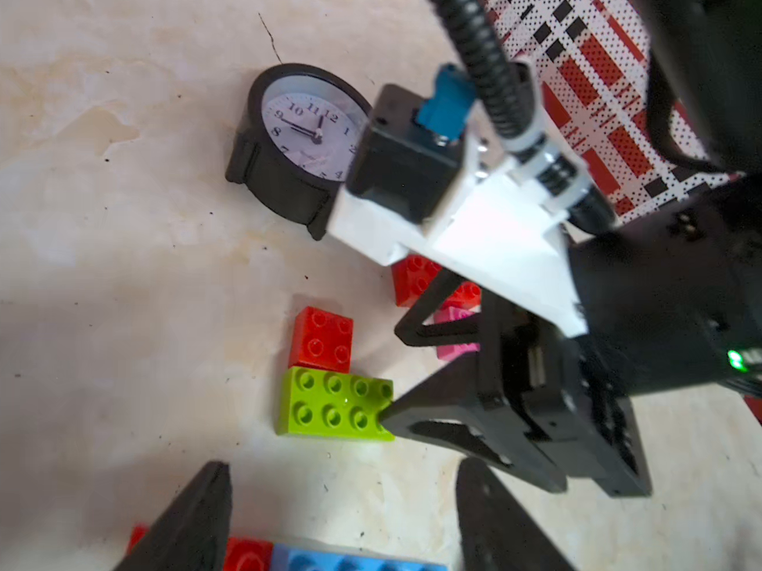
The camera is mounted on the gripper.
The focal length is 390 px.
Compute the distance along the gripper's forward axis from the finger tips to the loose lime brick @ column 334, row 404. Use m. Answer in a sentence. Ignoring sideways offset, the loose lime brick @ column 334, row 404 is ahead of the fingertips along the gripper's pointing direction by 0.095 meters.
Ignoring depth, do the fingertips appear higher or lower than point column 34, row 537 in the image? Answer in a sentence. In the image, the fingertips appear higher than point column 34, row 537.
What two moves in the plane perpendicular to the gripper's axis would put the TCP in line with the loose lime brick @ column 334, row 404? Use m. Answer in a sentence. To line the gripper up with the loose lime brick @ column 334, row 404 in its own frame, it should move 0.004 meters to the left and 0.075 meters down.
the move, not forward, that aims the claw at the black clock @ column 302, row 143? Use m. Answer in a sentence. The end effector points straight at the black clock @ column 302, row 143 after shifting 0.026 meters to the left and 0.032 meters up.
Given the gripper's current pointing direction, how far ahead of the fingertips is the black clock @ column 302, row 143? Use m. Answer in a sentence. Depth-wise, along the approach, the black clock @ column 302, row 143 lies in front of the fingers by 0.214 meters.
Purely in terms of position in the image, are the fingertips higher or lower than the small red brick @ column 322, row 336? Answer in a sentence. In the image, the fingertips appear lower than the small red brick @ column 322, row 336.
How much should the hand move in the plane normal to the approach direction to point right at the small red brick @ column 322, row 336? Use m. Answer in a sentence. The sideways and vertical offset from the gripper's axis to the small red brick @ column 322, row 336 is 0.011 meters to the left and 0.052 meters down.
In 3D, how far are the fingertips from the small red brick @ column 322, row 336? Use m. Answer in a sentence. From the fingertips, the distance to the small red brick @ column 322, row 336 comes to 0.133 meters.
